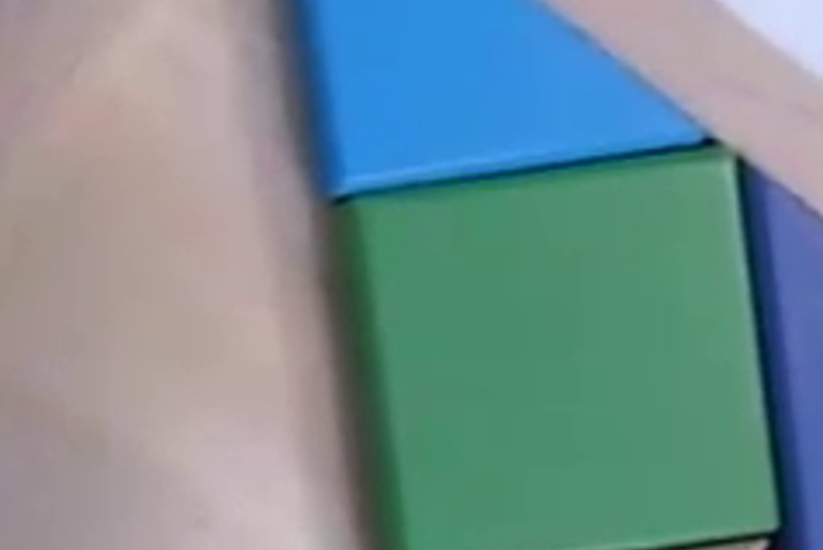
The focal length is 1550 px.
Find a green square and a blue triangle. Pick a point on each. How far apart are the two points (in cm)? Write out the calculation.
Green square: pixel (565, 399), depth ~ 13.9 cm
Blue triangle: pixel (447, 74), depth ~ 13.9 cm
Gap in the image plane ~ 3.1 cm
Depth gap = 13.9 - 13.9 = 0.0 cm
Straight-line distance = sqrt(gap in the image plane**2 + depth gap**2) = sqrt(3.1**2 + 0.0**2) = 3.1 cm
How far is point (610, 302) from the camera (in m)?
0.139
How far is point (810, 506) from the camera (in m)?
0.141
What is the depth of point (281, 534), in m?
0.146
